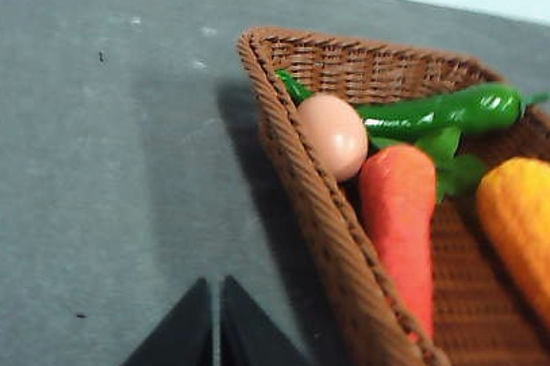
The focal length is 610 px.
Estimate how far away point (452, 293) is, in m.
0.31
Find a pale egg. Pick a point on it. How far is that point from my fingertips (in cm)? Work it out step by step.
Where the fingertips would meet: pixel (221, 294), depth ~ 12.3 cm
Pale egg: pixel (331, 137), depth ~ 35.0 cm
Ahead = object depth - fingertip depth = 35.0 - 12.3 = 22.7 cm
Right of the fingertips ~ 6.4 cm
Down from the fingertips ~ -3.5 cm
Total distance = sqrt(ahead**2 + right**2 + down**2) = sqrt(22.7**2 + 6.4**2 + (-3.5)**2) = 23.8 cm
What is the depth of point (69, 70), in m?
0.44
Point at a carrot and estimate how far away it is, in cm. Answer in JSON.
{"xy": [399, 228], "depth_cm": 30.0}
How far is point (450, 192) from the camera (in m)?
0.38
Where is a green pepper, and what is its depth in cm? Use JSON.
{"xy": [443, 111], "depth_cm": 40.4}
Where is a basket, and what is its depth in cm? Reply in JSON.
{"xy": [342, 309], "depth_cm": 26.3}
